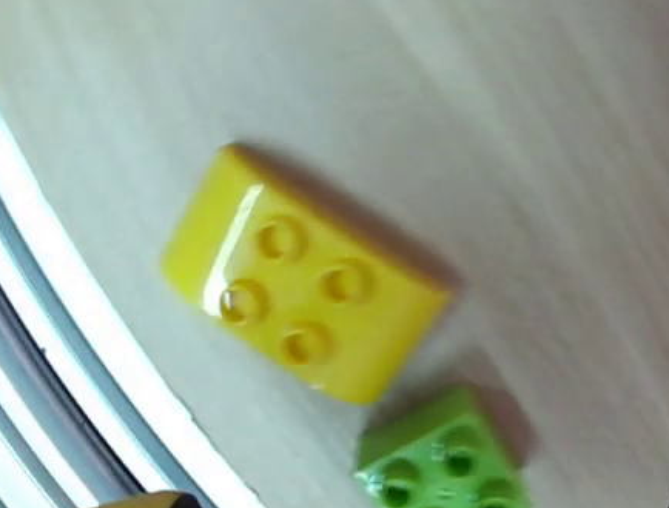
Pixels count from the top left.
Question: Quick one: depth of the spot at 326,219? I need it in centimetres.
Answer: 13.5 cm

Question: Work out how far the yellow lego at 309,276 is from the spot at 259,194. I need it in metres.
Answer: 0.020 m

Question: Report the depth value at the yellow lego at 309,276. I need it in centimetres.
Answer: 13.5 cm

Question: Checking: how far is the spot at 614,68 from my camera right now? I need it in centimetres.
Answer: 13.6 cm

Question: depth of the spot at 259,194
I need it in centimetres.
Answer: 13.5 cm

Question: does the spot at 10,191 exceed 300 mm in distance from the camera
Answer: No

